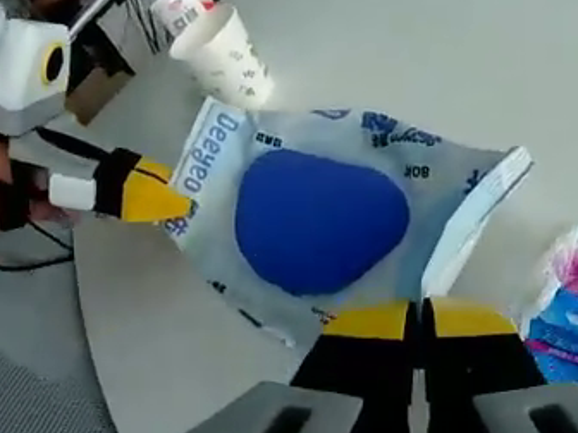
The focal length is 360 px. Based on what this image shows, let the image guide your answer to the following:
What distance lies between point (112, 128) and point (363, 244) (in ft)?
1.447

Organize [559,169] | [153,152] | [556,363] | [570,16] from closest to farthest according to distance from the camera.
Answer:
[556,363] → [559,169] → [570,16] → [153,152]

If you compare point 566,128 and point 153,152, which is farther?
point 153,152

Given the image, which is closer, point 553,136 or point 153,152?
point 553,136

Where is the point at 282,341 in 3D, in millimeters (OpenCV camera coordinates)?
(-7, 67, 190)

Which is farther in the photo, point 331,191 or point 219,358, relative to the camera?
point 219,358

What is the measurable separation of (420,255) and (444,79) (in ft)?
0.457

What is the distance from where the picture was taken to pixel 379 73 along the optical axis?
24.7 cm

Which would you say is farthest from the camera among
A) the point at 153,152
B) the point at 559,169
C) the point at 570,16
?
the point at 153,152

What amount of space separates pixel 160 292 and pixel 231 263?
0.262 feet

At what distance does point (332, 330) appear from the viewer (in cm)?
9.3

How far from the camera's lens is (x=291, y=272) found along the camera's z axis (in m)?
0.188

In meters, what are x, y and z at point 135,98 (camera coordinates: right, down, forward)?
(-0.234, -0.151, 0.481)

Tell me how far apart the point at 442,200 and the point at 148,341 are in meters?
0.224

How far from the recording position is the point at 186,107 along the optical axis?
37.4 centimetres

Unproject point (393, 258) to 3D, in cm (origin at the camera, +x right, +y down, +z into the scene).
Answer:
(4.4, 1.9, 15.3)

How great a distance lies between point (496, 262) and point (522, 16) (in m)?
0.197

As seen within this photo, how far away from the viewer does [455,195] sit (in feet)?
0.459

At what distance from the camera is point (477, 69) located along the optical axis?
0.202 meters

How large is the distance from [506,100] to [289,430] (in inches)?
8.19

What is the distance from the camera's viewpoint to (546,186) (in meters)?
0.148

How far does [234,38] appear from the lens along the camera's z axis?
246mm

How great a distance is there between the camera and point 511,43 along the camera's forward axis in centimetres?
19.6
